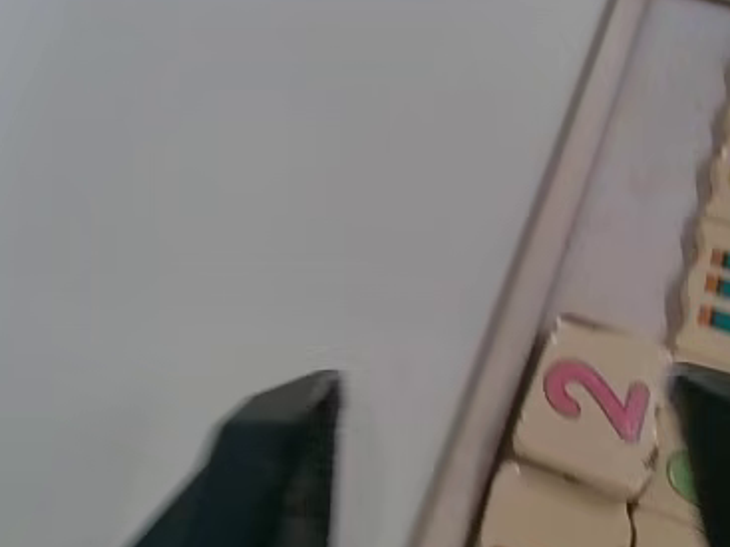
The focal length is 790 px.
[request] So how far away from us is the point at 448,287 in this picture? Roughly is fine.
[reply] Approx. 175mm
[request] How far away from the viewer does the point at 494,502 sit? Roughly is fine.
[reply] Approx. 147mm
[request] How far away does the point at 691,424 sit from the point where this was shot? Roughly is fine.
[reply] Approx. 87mm
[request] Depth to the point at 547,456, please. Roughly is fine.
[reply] Approx. 151mm
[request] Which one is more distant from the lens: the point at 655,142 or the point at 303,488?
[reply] The point at 655,142
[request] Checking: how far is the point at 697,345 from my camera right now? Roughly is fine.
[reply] Approx. 162mm
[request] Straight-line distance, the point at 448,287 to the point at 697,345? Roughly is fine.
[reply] Approx. 55mm
